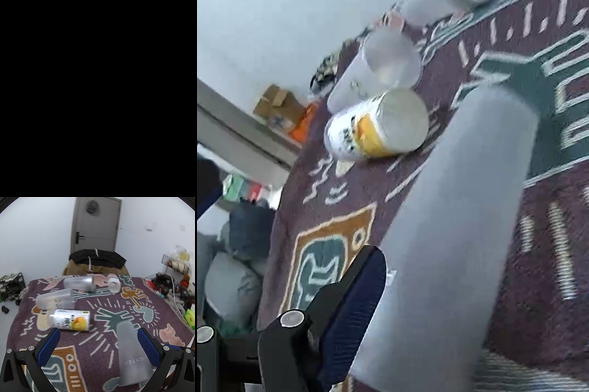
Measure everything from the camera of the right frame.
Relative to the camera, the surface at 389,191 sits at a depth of 0.34 m.
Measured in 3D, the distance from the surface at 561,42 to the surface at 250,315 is 1.65 m.
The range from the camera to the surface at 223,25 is 2.13 m.
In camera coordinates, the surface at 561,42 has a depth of 0.24 m.
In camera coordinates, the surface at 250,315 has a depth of 1.47 m.
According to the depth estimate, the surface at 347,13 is 1.90 m from the camera.
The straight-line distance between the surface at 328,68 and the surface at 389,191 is 1.90 m.
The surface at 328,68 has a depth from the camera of 2.02 m.
